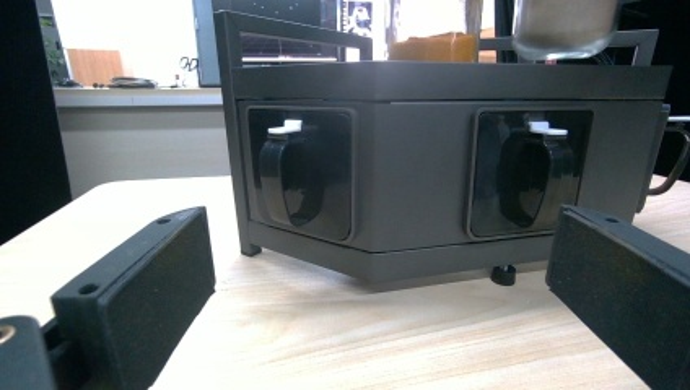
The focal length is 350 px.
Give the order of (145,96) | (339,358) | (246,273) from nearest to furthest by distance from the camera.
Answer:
1. (339,358)
2. (246,273)
3. (145,96)

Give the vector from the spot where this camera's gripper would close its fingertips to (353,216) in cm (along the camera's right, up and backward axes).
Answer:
(-0.5, -0.3, -6.6)

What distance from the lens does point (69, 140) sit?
1.351 m

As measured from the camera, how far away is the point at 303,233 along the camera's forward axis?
206 mm

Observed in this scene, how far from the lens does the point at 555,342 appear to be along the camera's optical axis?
0.160 meters

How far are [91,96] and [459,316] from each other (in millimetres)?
1600

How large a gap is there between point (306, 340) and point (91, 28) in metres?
3.730

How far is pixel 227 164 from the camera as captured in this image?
1570 millimetres

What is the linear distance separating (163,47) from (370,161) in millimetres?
3488

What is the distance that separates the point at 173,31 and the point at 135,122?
1971mm

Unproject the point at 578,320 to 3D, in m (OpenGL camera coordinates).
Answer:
(0.116, -0.062, -0.174)

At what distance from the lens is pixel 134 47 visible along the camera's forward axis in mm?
2989

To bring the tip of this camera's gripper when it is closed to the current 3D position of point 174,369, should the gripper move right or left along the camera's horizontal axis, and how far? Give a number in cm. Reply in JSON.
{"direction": "left", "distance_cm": 7.9}

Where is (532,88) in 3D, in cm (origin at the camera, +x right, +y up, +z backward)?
(9.7, 5.5, -18.1)

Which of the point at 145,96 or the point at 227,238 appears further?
the point at 145,96

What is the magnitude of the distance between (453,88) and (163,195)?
0.323 metres

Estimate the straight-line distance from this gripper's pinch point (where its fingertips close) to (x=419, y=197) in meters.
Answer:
0.072

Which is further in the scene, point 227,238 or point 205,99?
point 205,99

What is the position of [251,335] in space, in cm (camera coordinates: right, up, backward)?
(-4.3, -6.5, -16.3)

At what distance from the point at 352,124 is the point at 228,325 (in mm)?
114

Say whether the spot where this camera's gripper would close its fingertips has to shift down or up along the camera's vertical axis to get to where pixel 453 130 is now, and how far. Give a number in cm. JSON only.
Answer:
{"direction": "up", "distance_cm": 4.0}

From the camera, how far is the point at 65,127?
1334 mm

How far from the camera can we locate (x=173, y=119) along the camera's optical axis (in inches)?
57.17

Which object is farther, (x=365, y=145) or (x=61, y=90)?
(x=61, y=90)

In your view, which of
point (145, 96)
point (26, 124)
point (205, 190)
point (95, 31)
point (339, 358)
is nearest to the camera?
point (339, 358)

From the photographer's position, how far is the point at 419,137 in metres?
0.171

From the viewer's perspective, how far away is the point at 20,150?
1.009m
